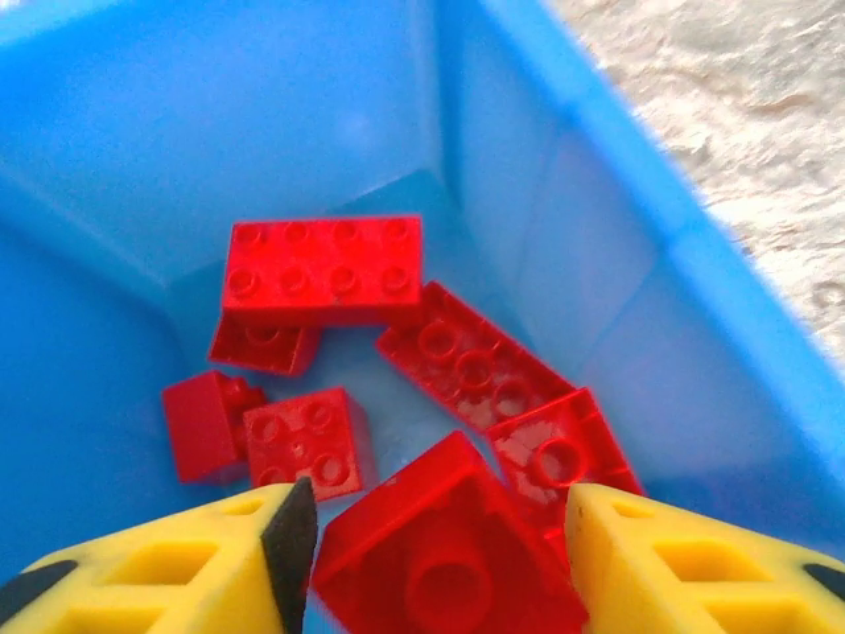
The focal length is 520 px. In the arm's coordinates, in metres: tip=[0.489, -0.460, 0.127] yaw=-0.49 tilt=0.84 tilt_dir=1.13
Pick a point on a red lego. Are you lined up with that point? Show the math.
Red lego: at (449, 548)
Where the gripper would land if it went straight down: (436, 512)
Offset right in the image ≈ 0.003 m
Offset up in the image ≈ -0.006 m
Image right, in the arm's axes = (cos(yaw), sin(yaw)) = (cos(-0.49), sin(-0.49)) = (0.882, -0.471)
Image up, in the arm's axes = (-sin(yaw), cos(yaw)) = (0.471, 0.882)
Move = offset right · image right + offset up · image up = 0.003 · (0.882, -0.471) + (-0.006) · (0.471, 0.882) = (0.000, -0.007) m
New position = tip + move = (0.489, -0.460) + (0.000, -0.007) = (0.489, -0.467) m
Length of the move = √(0.000² + (-0.007)²) = 0.007 m
Lined up (within 0.02 m)? 0.007 < 0.02, so yes
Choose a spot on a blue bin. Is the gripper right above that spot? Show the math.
Blue bin: at (594, 223)
Where the gripper would land if it went straight down: (436, 512)
Offset right in the image ≈ 0.035 m
Offset up in the image ≈ 0.060 m
Image right, in the arm's axes = (cos(yaw), sin(yaw)) = (cos(-0.49), sin(-0.49)) = (0.882, -0.471)
Image up, in the arm's axes = (-sin(yaw), cos(yaw)) = (0.471, 0.882)
Move = offset right · image right + offset up · image up = 0.035 · (0.882, -0.471) + 0.060 · (0.471, 0.882) = (0.059, 0.036) m
New position = tip + move = (0.489, -0.460) + (0.059, 0.036) = (0.548, -0.424) m
Length of the move = √(0.059² + 0.036²) = 0.069 m
Lined up (within 0.02 m)? 0.069 ≥ 0.02, so no
